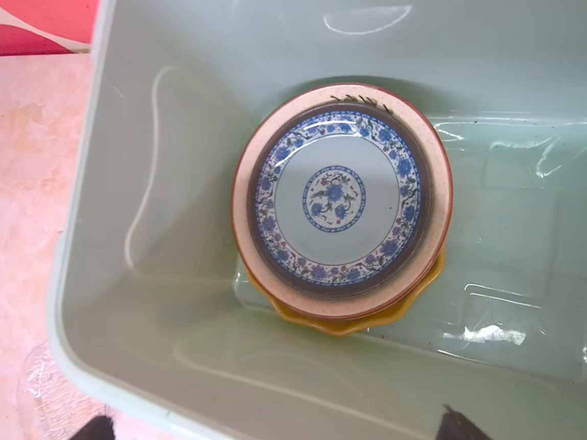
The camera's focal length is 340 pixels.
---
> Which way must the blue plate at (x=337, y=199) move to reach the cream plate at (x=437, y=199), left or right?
right
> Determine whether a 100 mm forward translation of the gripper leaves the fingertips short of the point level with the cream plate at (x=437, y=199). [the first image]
yes
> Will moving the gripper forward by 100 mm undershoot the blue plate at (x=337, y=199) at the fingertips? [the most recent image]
yes
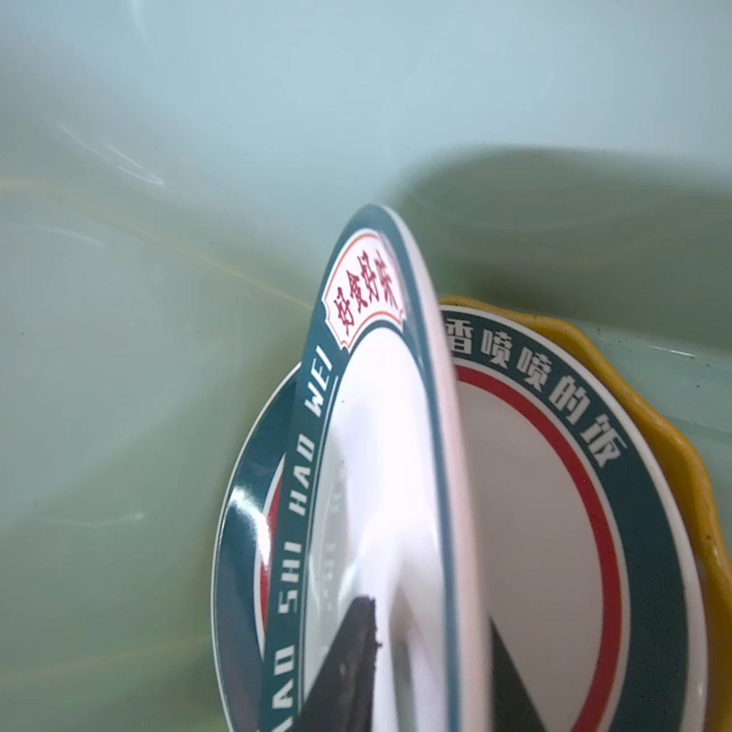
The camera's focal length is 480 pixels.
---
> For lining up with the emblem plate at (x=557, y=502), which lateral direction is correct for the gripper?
right
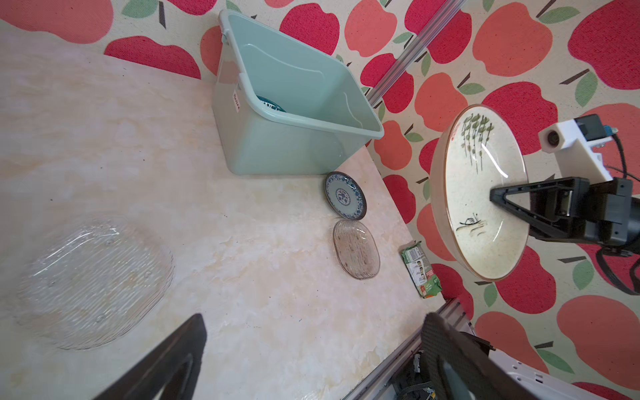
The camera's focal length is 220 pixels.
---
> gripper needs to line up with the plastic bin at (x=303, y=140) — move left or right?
left
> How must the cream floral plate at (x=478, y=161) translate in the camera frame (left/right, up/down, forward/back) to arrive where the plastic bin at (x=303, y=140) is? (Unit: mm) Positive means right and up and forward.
-228, 63, 167
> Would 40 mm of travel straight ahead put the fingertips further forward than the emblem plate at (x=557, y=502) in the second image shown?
no
